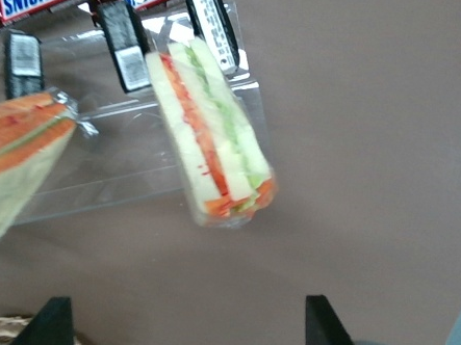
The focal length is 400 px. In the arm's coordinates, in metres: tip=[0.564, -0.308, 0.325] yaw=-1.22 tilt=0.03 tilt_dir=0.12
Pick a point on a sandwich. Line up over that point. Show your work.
Sandwich: pixel (213, 136)
Going straight down, the gripper lands at: (209, 178)
Error right in the picture ≈ 0.008 m
Error up in the picture ≈ 0.059 m
Picture right, in the arm's axes = (cos(yaw), sin(yaw)) = (cos(-1.22), sin(-1.22)) = (0.344, -0.939)
Picture up, in the arm's axes = (-sin(yaw), cos(yaw)) = (0.939, 0.344)
Move = error right × picture right + error up × picture up = 0.008 × (0.344, -0.939) + 0.059 × (0.939, 0.344) = (0.058, 0.013) m
Target = tip + move = (0.564, -0.308) + (0.058, 0.013) = (0.622, -0.295) m
Distance to move = √(0.058² + 0.013²) = 0.059 m
Lined up to begin with (within 0.02 m)? 0.059 ≥ 0.02, so no
